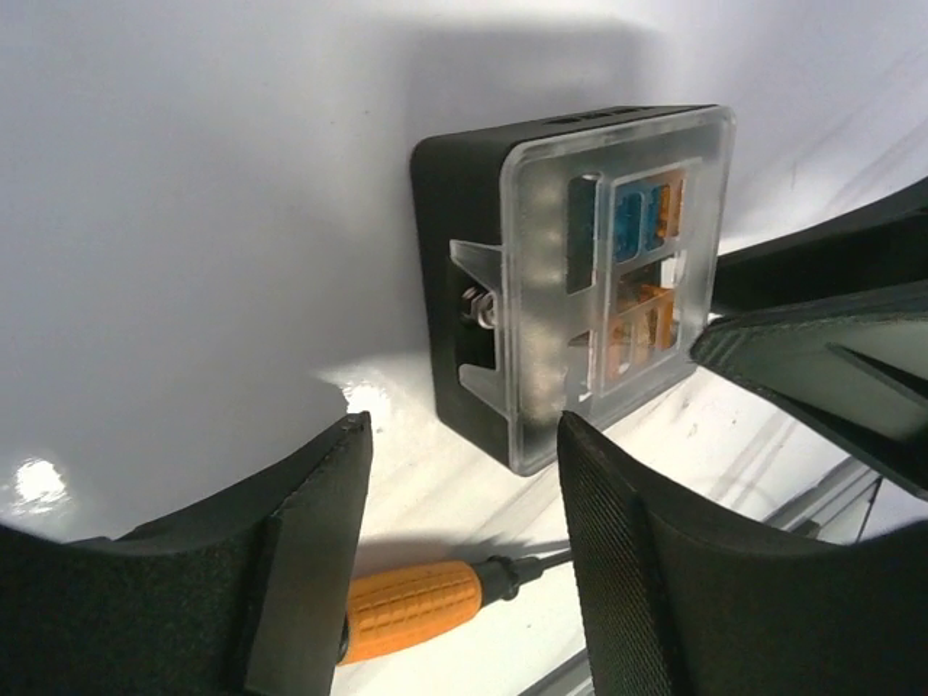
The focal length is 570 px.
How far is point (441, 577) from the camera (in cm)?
17.7
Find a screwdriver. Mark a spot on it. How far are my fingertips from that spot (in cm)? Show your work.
Where the fingertips would meet: at (440, 418), depth ≈ 15.0 cm
Screwdriver: at (400, 608), depth ≈ 16.1 cm
Ahead = object depth − fingertip depth = 16.1 − 15.0 = 1.1 cm
Right of the fingertips ≈ -1.2 cm
Down from the fingertips ≈ 5.6 cm
Straight-line distance = √(ahead² + right² + down²) = √(1.1² + (-1.2)² + 5.6²) = 5.8 cm
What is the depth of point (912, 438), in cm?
16.5
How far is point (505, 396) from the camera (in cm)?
13.9
